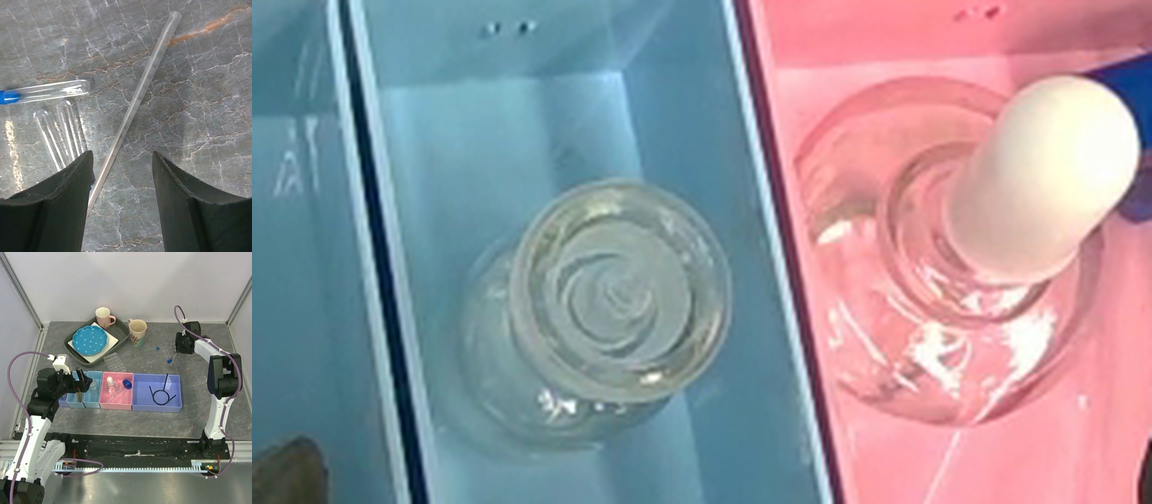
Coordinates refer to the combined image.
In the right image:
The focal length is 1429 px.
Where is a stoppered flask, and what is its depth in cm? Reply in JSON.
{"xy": [983, 233], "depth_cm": 27.5}
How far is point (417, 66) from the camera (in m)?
0.32
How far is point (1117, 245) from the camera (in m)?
0.38
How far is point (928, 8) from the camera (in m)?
0.34
